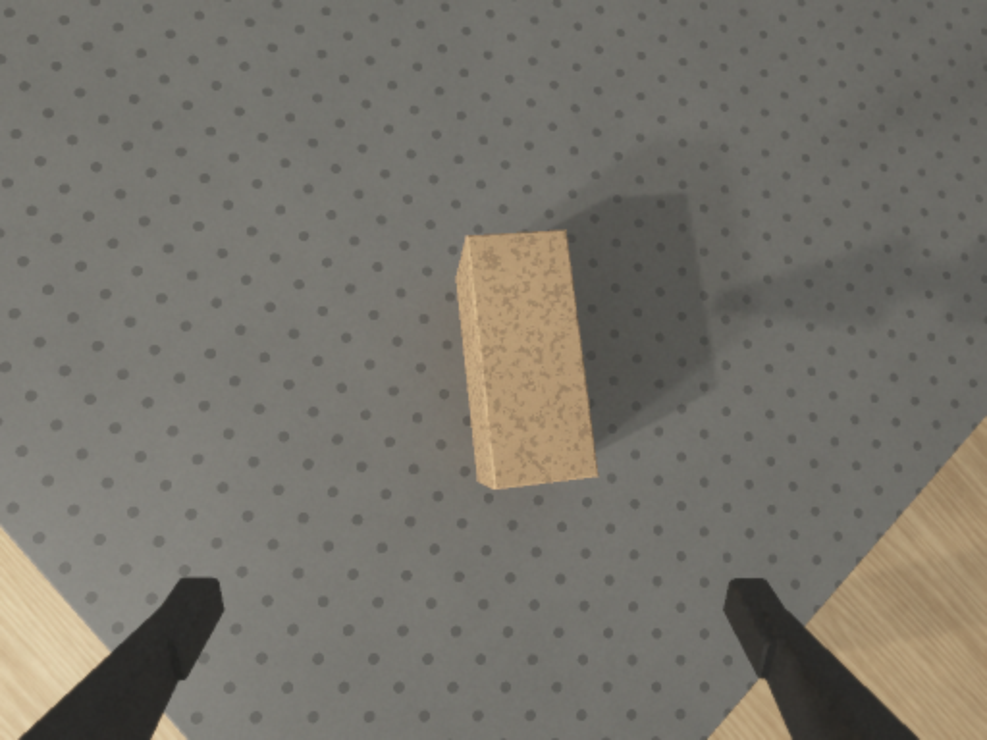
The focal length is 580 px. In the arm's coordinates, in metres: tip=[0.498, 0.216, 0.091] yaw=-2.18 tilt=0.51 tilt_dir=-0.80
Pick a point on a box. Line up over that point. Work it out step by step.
Box: at (525, 361)
Where the gripper would land: (442, 515)
Offset right in the image: about 0.026 m
Offset up in the image: about 0.062 m
Image right, in the arm's axes = (cos(yaw), sin(yaw)) = (cos(-2.18), sin(-2.18)) = (-0.572, -0.820)
Image up, in the arm's axes = (-sin(yaw), cos(yaw)) = (0.820, -0.572)
Move = offset right * image right + offset up * image up = 0.026 * (-0.572, -0.820) + 0.062 * (0.820, -0.572) = (0.036, -0.057) m
Target = tip + move = (0.498, 0.216) + (0.036, -0.057) = (0.534, 0.159) m
Length of the move = sqrt(0.036^2 + (-0.057)^2) = 0.067 m
Already lined up (within 0.02 m)? 0.067 >= 0.02, so no
